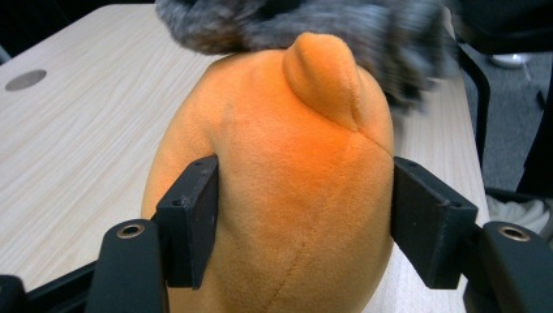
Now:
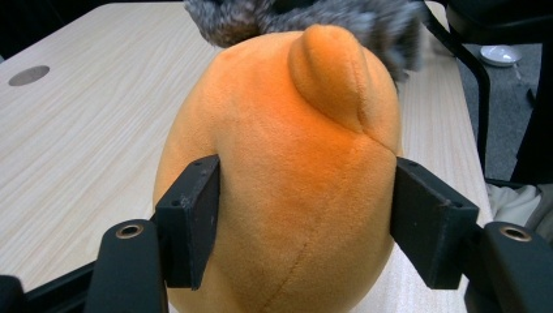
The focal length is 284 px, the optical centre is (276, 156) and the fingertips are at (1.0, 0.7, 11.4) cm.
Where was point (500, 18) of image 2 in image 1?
[510, 28]
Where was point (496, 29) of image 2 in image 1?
[504, 38]
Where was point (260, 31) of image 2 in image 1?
[242, 40]
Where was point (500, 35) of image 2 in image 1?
[507, 45]
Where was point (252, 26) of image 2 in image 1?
[229, 35]
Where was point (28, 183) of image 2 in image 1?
[17, 194]
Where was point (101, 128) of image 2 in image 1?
[93, 137]
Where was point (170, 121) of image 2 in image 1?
[162, 132]
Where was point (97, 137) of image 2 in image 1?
[89, 147]
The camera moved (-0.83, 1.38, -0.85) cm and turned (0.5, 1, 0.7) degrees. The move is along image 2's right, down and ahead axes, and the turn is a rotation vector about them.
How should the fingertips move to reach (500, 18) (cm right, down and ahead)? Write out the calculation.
In image 1: (510, 28)
Lens distortion: small
With the camera's turn undone = (510, 28) rotated by (-0.5, -1, -0.7) degrees = (499, 30)
Disparity in y = 30 - 18 = 12 px
Pixels from centre = 30 - 156 = -126 px
Depth = (focal length * move down - pixels from centre * move ahead) / disparity = (284 * 1.38 - (-126) * (-0.85)) / 12 = (391.92 - 107.1) / 12 = 284.82 / 12 = 23.7 cm
Right of the camera: about 18.8 cm
Down from the camera: about -11.7 cm
From the fingertips = (right, down, depth) - fingertips = (18.8, -11.7, 23.7) - (1.0, 0.7, 11.4) = (17.8, -12.4, 12.3) cm
Between the fingers? no
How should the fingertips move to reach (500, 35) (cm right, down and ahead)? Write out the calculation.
In image 1: (507, 45)
Lens distortion: small
With the camera's turn undone = (507, 45) rotated by (-0.5, -1, -0.7) degrees = (497, 47)
Disparity in y = 47 - 35 = 12 px
Pixels from centre = 47 - 156 = -109 px
Depth = (focal length * move down - pixels from centre * move ahead) / disparity = (284 * 1.38 - (-109) * (-0.85)) / 12 = (391.92 - 92.65) / 12 = 299.27 / 12 = 24.9 cm
Right of the camera: about 19.8 cm
Down from the camera: about -10.7 cm
From the fingertips = (right, down, depth) - fingertips = (19.8, -10.7, 24.9) - (1.0, 0.7, 11.4) = (18.8, -11.4, 13.5) cm
Between the fingers? no
